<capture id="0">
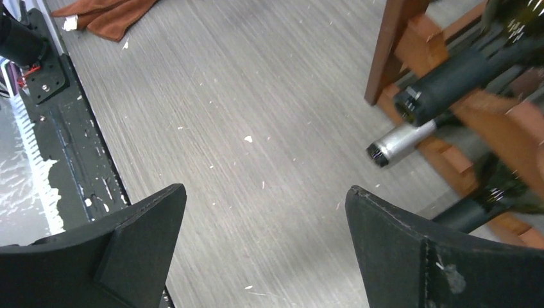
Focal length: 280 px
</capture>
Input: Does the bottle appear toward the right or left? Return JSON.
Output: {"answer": "right"}
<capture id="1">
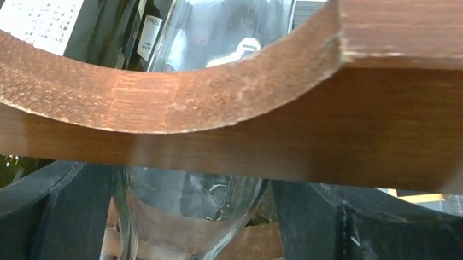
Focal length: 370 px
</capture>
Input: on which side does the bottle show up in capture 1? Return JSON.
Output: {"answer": "left"}
